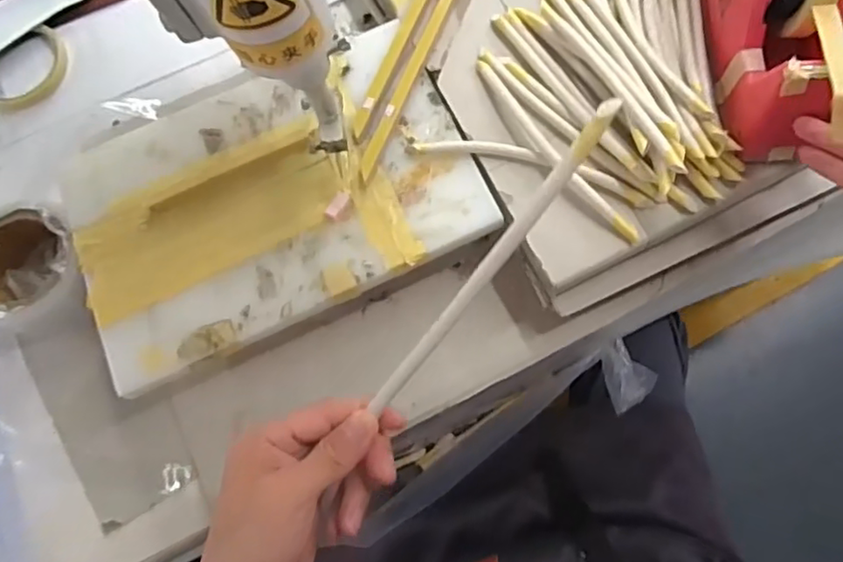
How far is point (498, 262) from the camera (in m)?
0.31
